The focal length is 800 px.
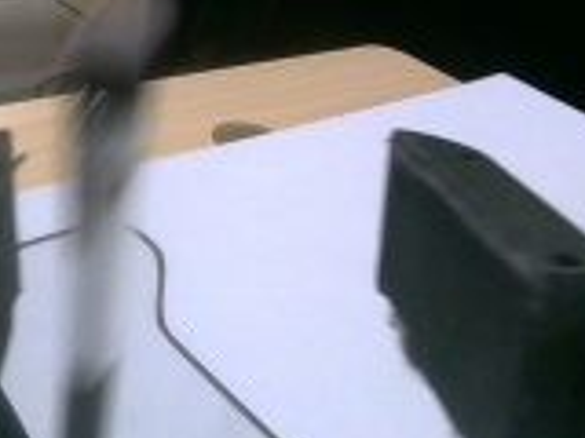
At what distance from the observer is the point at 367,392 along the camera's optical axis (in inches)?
11.60

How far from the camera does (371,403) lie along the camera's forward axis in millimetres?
291

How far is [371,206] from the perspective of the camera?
1.333 ft

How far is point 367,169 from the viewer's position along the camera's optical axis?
437 mm

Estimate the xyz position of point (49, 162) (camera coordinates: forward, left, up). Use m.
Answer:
(0.380, 0.120, 0.028)

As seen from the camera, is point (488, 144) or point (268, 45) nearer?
point (488, 144)

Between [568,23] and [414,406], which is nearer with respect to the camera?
[414,406]

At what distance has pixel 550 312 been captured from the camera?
7.7 cm

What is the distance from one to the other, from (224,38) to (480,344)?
58.80 inches

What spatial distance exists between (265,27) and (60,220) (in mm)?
1304

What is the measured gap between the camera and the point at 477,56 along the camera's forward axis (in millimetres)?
1385

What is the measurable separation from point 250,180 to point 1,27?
5.600 ft

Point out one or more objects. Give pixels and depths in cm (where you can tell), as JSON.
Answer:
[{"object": "holder", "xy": [210, 377], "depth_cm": 15.1}, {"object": "dark brush", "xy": [100, 253]}]

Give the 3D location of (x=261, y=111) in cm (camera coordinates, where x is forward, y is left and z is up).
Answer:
(50.1, 2.0, 6.8)

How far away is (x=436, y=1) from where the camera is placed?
1.407 metres

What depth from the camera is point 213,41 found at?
1519 millimetres

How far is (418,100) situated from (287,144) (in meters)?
0.138

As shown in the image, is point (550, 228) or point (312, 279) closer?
point (550, 228)
